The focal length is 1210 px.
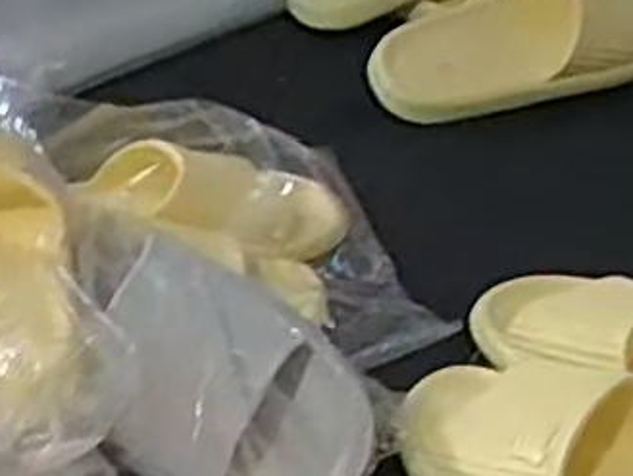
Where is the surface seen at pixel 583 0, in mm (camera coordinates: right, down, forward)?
(203, -181, 991)

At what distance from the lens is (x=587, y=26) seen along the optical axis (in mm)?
991

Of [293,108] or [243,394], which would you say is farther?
[293,108]

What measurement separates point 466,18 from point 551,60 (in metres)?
0.073

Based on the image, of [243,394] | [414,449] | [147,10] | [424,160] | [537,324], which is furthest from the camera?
[147,10]

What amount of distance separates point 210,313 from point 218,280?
0.033m

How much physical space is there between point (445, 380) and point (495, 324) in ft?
0.184

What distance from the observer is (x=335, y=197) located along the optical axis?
2.617 ft

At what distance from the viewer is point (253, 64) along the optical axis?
1.028 meters

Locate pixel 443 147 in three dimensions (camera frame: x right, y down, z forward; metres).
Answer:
(0.097, -0.069, 0.972)

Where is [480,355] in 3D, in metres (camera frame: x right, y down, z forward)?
(0.092, 0.067, 0.705)

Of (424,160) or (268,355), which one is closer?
(268,355)

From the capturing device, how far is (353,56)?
1.056 metres

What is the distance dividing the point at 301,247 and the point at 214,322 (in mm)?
203

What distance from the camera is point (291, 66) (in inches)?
40.83

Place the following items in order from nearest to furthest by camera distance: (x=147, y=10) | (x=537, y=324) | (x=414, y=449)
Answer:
(x=414, y=449) < (x=537, y=324) < (x=147, y=10)

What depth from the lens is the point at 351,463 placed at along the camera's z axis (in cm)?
58.5

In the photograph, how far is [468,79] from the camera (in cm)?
95.0

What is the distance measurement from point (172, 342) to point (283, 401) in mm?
76

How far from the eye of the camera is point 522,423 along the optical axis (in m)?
0.595

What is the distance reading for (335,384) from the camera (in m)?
0.605

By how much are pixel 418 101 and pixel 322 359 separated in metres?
0.383

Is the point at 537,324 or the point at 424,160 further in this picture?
the point at 424,160
